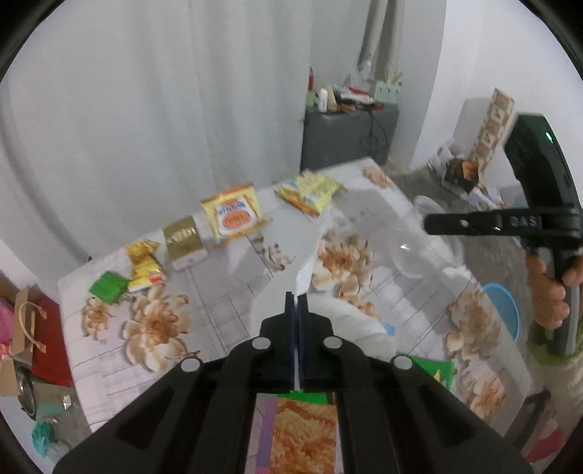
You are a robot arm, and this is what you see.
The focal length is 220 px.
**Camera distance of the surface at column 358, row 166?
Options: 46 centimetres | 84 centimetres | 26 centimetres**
46 centimetres

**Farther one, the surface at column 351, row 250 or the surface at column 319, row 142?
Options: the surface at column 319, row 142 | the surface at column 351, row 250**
the surface at column 319, row 142

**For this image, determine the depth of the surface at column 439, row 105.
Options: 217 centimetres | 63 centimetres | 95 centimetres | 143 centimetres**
95 centimetres

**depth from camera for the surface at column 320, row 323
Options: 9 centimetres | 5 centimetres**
9 centimetres

